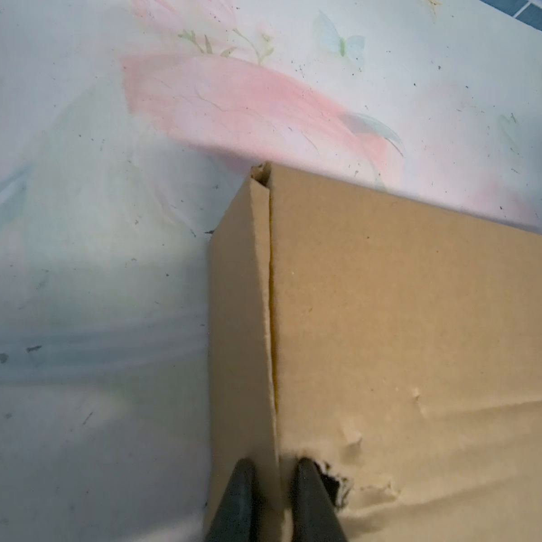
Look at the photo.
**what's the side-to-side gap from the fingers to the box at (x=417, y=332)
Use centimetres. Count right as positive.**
5.6

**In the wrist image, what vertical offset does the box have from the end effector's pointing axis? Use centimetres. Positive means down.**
-2.5

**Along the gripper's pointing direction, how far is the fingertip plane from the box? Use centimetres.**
3.5

